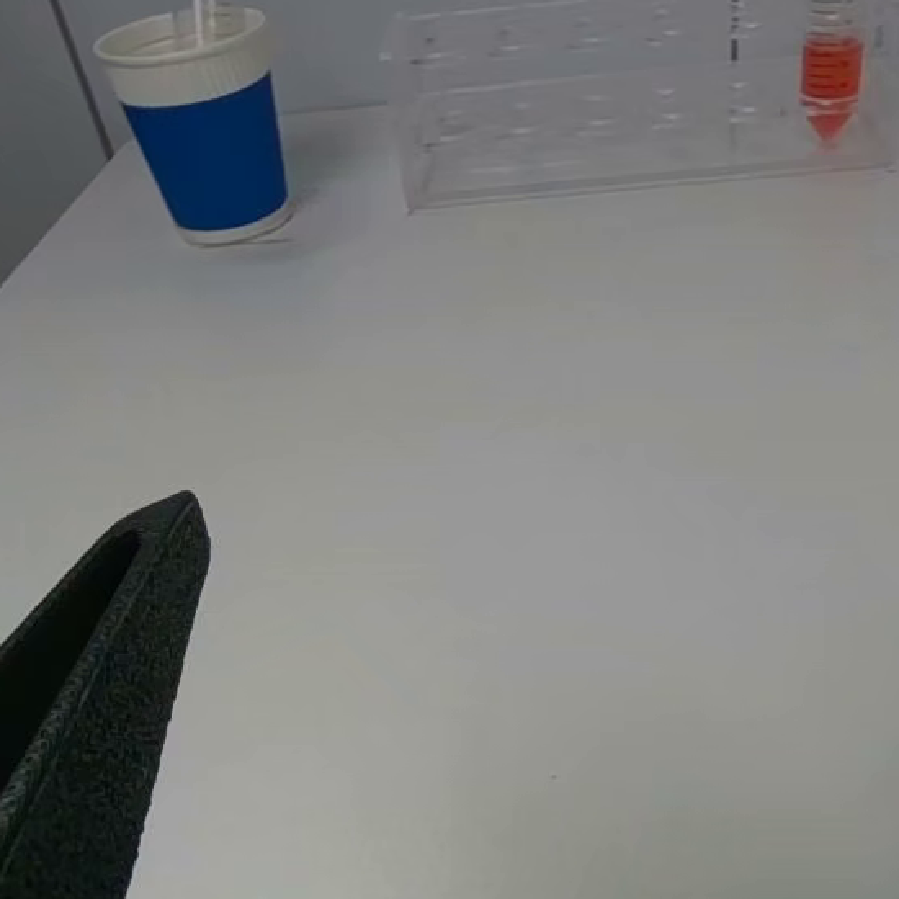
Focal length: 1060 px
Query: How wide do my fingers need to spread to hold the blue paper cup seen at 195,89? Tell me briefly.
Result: I'd estimate 6.6 centimetres.
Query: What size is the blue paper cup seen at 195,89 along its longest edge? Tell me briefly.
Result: Probably 9.4 centimetres.
